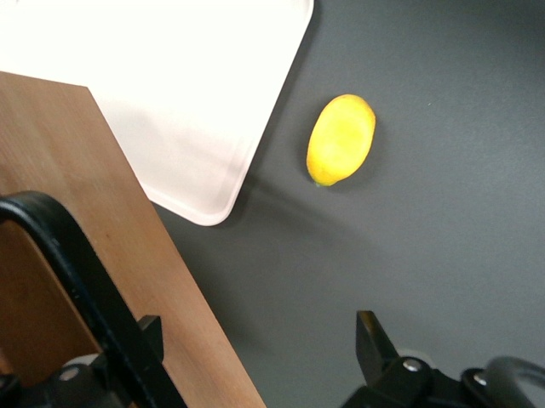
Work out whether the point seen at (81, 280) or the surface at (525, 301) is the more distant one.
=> the surface at (525, 301)
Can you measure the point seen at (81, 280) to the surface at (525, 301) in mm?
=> 392 mm
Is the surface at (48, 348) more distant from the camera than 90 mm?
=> yes
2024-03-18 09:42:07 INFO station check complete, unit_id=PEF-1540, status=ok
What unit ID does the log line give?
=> The unit ID in the log line is PEF-1540.
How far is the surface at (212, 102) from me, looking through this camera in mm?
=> 335 mm
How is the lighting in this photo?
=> The light is bright enough to wash out much of the white tray, and there are soft shadows on the grey surface.
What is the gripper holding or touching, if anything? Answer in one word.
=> Nothing
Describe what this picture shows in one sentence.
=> A yellow lemon-like object lies on a grey surface near a white tray and a brown wooden piece, with black parts of a gripper at the bottom edge.
